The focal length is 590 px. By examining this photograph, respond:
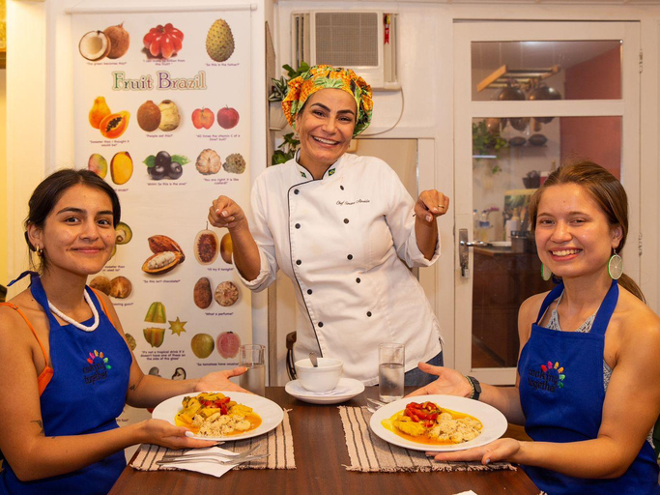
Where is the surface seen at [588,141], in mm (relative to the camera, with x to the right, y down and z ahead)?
(1638, -672, 3764)

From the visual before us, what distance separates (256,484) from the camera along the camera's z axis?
1.06 metres

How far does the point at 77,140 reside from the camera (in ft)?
8.70

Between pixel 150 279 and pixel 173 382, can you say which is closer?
pixel 173 382

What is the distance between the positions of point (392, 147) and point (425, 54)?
2.00 feet

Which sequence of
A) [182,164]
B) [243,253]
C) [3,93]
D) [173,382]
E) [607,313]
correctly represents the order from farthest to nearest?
[3,93] > [182,164] > [243,253] > [173,382] > [607,313]

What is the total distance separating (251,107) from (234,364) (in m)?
1.17

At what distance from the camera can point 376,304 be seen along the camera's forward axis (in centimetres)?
200

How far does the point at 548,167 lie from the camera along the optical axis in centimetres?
379

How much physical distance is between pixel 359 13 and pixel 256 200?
6.49 ft

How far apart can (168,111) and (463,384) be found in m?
1.83

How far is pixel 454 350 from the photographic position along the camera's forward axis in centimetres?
379

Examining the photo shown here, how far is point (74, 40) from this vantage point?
2628 mm

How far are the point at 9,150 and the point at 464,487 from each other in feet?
7.94

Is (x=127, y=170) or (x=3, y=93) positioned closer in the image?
(x=127, y=170)

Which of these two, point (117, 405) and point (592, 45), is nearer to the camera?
point (117, 405)

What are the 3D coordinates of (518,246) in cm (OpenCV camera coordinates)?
(121, -1, 381)

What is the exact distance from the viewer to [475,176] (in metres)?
3.79

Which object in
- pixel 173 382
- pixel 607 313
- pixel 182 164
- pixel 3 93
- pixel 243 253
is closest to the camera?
pixel 607 313

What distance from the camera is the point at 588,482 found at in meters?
1.29

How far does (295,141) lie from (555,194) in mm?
2065

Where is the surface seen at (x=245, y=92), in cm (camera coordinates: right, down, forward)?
(-38, -70, 267)

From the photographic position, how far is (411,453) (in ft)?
3.93
